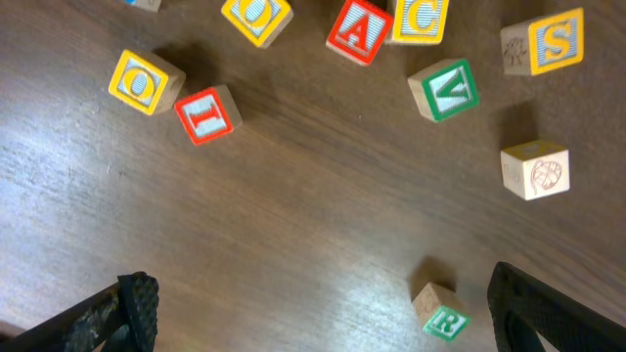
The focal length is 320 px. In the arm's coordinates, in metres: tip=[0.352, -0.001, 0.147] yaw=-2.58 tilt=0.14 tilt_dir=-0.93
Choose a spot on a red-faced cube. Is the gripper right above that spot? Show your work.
Red-faced cube: pixel (364, 22)
Going straight down, the gripper lands at: (315, 156)
Offset right in the picture: about 0.028 m
Offset up in the picture: about 0.090 m
Picture right, in the arm's axes = (cos(yaw), sin(yaw)) = (cos(-2.58), sin(-2.58)) = (-0.846, -0.533)
Picture up, in the arm's axes = (-sin(yaw), cos(yaw)) = (0.533, -0.846)
Move = offset right * picture right + offset up * picture up = 0.028 * (-0.846, -0.533) + 0.090 * (0.533, -0.846) = (0.024, -0.091) m
Target = tip + move = (0.352, -0.001) + (0.024, -0.091) = (0.376, -0.092) m
Length of the move = sqrt(0.024^2 + (-0.091)^2) = 0.094 m
Lined up (within 0.02 m)? 0.094 >= 0.02, so no
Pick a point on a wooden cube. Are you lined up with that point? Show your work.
Wooden cube: pixel (535, 161)
Going straight down, the gripper lands at: (315, 156)
Offset right in the picture: about 0.149 m
Offset up in the picture: about 0.006 m
Picture right, in the arm's axes = (cos(yaw), sin(yaw)) = (cos(-2.58), sin(-2.58)) = (-0.846, -0.533)
Picture up, in the arm's axes = (-sin(yaw), cos(yaw)) = (0.533, -0.846)
Move = offset right * picture right + offset up * picture up = 0.149 * (-0.846, -0.533) + 0.006 * (0.533, -0.846) = (-0.123, -0.084) m
Target = tip + move = (0.352, -0.001) + (-0.123, -0.084) = (0.229, -0.085) m
Length of the move = sqrt((-0.123)^2 + (-0.084)^2) = 0.149 m
Lined up (within 0.02 m)? 0.149 >= 0.02, so no
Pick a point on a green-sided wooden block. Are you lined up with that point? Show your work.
Green-sided wooden block: pixel (442, 84)
Going straight down, the gripper lands at: (315, 156)
Offset right in the picture: about 0.079 m
Offset up in the picture: about 0.056 m
Picture right, in the arm's axes = (cos(yaw), sin(yaw)) = (cos(-2.58), sin(-2.58)) = (-0.846, -0.533)
Picture up, in the arm's axes = (-sin(yaw), cos(yaw)) = (0.533, -0.846)
Move = offset right * picture right + offset up * picture up = 0.079 * (-0.846, -0.533) + 0.056 * (0.533, -0.846) = (-0.037, -0.089) m
Target = tip + move = (0.352, -0.001) + (-0.037, -0.089) = (0.315, -0.090) m
Length of the move = sqrt((-0.037)^2 + (-0.089)^2) = 0.096 m
Lined up (within 0.02 m)? 0.096 >= 0.02, so no
